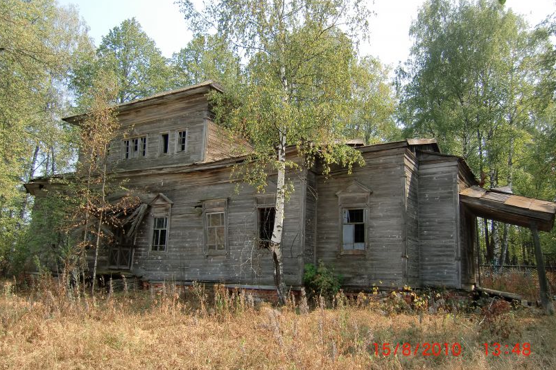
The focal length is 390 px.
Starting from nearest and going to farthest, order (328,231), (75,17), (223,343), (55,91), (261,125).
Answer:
(223,343)
(261,125)
(328,231)
(55,91)
(75,17)

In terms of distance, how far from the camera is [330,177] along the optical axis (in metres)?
14.1

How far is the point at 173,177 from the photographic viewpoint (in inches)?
646

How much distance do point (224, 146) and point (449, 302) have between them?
10.8 metres

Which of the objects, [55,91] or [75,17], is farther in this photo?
[75,17]

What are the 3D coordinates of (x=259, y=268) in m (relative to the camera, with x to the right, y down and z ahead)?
(-0.59, 2.69, 12.67)

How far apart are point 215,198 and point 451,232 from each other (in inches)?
332

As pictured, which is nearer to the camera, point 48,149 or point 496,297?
point 496,297

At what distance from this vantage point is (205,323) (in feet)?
28.6

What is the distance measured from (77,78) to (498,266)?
26890mm

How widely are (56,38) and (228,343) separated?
21753mm

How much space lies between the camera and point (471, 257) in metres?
15.5

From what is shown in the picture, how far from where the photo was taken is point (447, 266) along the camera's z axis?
12.8 m

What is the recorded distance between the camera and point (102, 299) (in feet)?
42.0

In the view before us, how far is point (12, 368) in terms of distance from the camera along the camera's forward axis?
5.94 m

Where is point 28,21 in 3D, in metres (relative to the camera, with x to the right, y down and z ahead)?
(-8.48, -5.54, 13.27)

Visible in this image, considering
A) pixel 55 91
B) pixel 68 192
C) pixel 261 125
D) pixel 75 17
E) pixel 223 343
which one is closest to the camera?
pixel 223 343

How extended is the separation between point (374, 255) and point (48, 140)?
1411cm

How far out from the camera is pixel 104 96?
13.3 meters

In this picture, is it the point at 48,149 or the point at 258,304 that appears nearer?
the point at 258,304

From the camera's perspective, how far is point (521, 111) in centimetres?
2215

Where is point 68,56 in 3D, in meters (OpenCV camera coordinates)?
(-6.90, -4.23, 12.89)

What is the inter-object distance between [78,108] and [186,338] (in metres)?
22.5
